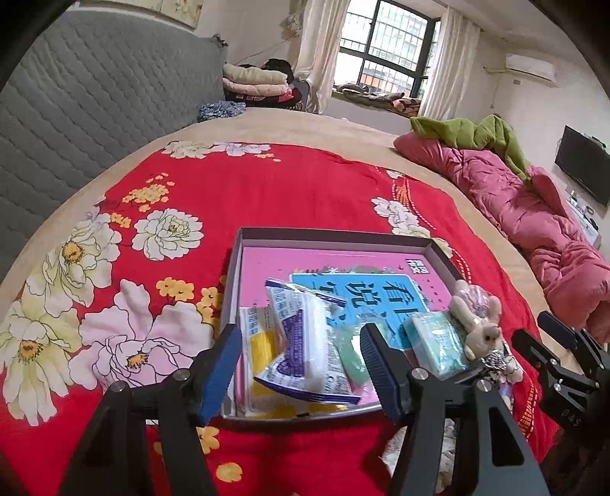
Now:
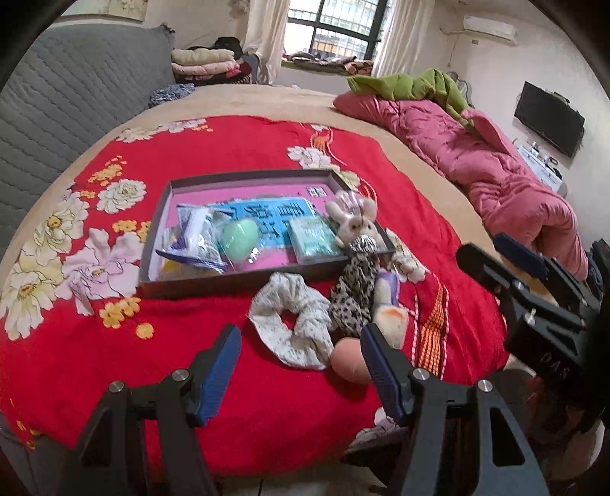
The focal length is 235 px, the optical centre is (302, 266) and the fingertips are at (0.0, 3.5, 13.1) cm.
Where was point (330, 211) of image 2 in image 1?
[456, 309]
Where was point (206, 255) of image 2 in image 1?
[336, 388]
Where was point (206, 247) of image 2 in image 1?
[336, 375]
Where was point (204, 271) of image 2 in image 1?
[326, 407]
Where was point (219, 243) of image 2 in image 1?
[343, 362]
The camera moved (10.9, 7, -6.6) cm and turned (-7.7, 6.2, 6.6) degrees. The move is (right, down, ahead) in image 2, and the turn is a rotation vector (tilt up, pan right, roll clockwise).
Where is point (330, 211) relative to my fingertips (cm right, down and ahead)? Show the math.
Match in image 1: (456, 309)
Lens distortion: too large to triangulate
Estimated depth ≈ 29.2 cm
Right of the camera ≈ 3.5 cm
Down from the camera ≈ -7.0 cm
From the fingertips = (right, down, depth) - fingertips = (3.5, -7.0, 29.2) - (0.0, 3.5, 13.1) = (3.5, -10.5, 16.1) cm
If I closed now, would that point be between the fingertips? no
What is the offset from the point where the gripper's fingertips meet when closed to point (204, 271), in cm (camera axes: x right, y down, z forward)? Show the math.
Match in image 1: (326, 407)
Lens distortion: too large to triangulate
Estimated depth ≈ 22.9 cm
Right of the camera ≈ -10.2 cm
Down from the camera ≈ 0.5 cm
From the fingertips = (right, down, depth) - fingertips = (-10.2, 0.5, 22.9) - (0.0, 3.5, 13.1) = (-10.2, -3.0, 9.8) cm
If I closed now, would that point be between the fingertips? no
